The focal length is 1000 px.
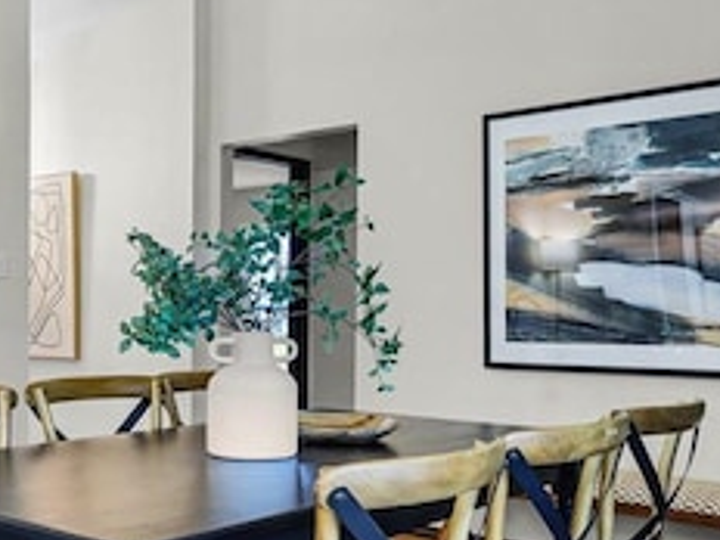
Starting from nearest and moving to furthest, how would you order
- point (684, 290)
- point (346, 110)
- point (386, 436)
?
point (386, 436) → point (684, 290) → point (346, 110)

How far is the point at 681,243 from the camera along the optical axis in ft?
13.8

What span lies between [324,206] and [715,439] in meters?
2.67

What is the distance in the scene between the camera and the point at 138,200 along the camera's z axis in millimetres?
5585

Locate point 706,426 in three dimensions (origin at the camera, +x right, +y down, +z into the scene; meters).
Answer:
(1.28, 0.62, 4.15)

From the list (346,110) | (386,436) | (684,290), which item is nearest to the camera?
(386,436)

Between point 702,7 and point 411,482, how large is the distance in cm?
336

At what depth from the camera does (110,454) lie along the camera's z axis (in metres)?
2.05

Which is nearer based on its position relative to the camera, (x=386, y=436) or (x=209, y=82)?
(x=386, y=436)

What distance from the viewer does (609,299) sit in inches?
171

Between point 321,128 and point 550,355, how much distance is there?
1.59 m

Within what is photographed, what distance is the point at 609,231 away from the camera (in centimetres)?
436

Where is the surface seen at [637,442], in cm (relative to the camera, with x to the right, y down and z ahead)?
(53, 35, 210)

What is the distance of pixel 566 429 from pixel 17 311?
3226mm

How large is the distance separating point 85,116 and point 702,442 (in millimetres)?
3732

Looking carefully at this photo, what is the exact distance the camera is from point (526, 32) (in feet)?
15.1

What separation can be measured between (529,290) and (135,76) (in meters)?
2.57

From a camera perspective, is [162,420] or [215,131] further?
[215,131]

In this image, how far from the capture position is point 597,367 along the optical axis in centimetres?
436

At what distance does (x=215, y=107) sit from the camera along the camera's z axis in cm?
554

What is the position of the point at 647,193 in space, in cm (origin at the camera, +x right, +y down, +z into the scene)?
(107, -28, 429)

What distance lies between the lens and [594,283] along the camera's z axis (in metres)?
4.38
